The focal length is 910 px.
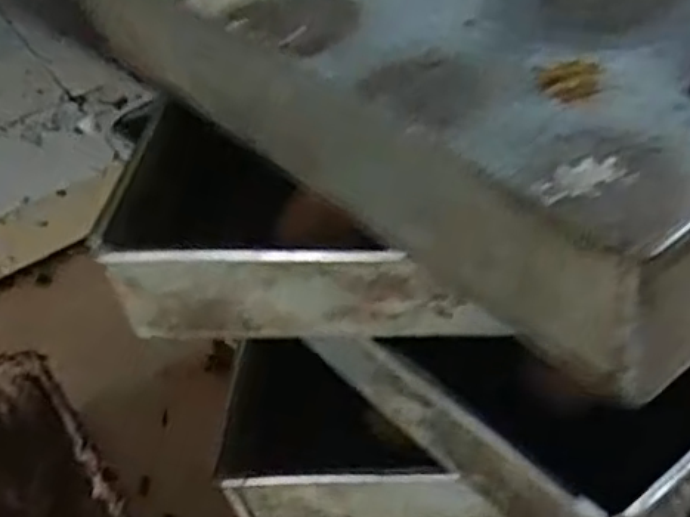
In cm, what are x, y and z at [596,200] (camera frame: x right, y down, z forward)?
(10.3, -2.4, 36.2)

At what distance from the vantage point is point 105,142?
2374 mm

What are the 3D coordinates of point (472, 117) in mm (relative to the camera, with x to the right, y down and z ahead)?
(60, -66, 423)

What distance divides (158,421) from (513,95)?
1.240 feet

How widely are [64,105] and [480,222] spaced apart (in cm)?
232.5

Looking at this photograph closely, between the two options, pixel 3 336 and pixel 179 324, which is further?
pixel 3 336

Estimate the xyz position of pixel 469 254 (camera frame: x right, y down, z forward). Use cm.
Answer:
(4.4, -0.1, 31.3)

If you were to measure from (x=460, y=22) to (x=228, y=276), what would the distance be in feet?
0.639

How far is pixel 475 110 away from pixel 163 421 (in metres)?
0.365

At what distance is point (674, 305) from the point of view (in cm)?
26.3

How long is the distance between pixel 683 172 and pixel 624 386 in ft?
0.423

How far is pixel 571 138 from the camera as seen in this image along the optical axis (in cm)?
39.6

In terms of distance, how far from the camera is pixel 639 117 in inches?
15.76

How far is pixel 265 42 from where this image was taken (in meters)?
0.512

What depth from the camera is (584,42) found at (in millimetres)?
450

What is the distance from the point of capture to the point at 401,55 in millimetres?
473

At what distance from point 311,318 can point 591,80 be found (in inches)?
6.86

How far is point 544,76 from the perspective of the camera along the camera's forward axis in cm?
43.4

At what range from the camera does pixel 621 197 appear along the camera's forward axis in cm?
36.2
